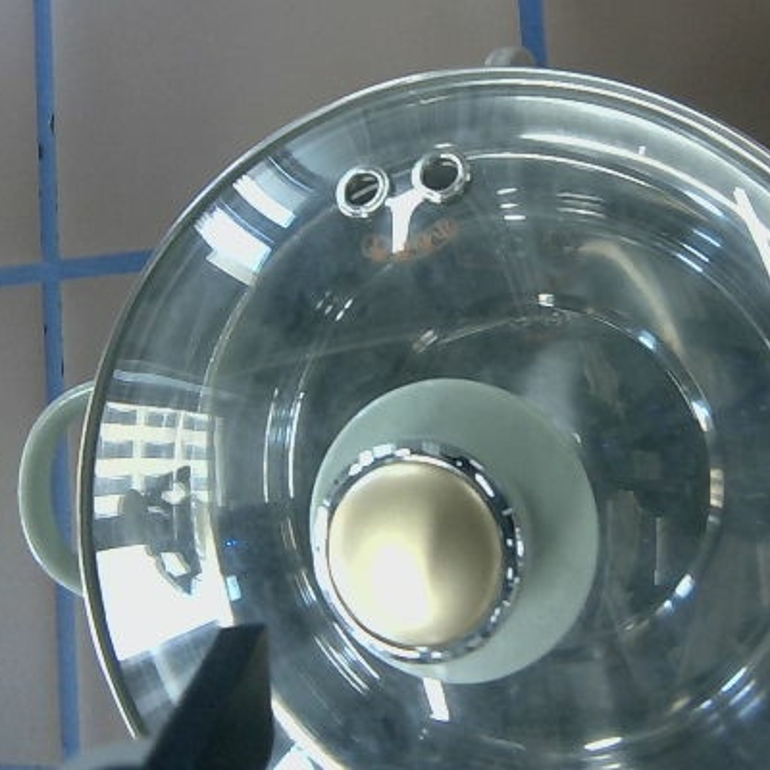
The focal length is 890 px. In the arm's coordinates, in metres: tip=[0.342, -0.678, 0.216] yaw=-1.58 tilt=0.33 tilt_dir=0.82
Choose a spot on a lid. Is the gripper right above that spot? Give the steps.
Lid: pixel (414, 447)
Where the gripper would land: (566, 595)
Offset right in the image ≈ -0.026 m
Offset up in the image ≈ 0.033 m
Image right, in the arm's axes = (cos(yaw), sin(yaw)) = (cos(-1.58), sin(-1.58)) = (-0.009, -1.000)
Image up, in the arm's axes = (-sin(yaw), cos(yaw)) = (1.000, -0.009)
Move = offset right × image right + offset up × image up = -0.026 × (-0.009, -1.000) + 0.033 × (1.000, -0.009) = (0.033, 0.026) m
New position = tip + move = (0.342, -0.678) + (0.033, 0.026) = (0.375, -0.652) m
Length of the move = √(0.033² + 0.026²) = 0.042 m
Lined up (within 0.02 m)? 0.042 ≥ 0.02, so no
